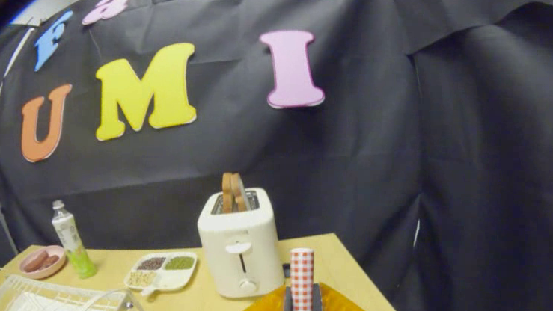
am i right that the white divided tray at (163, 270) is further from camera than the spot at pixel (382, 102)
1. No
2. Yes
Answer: 1
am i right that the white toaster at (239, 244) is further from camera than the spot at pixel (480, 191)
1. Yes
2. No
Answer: 2
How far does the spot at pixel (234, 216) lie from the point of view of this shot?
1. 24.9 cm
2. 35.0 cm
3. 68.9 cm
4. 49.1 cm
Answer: 2
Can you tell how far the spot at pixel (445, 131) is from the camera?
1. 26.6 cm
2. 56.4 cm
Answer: 2
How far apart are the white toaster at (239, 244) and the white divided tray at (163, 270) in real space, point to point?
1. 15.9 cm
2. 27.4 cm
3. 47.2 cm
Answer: 2
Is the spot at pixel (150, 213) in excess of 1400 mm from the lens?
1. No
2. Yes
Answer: 1
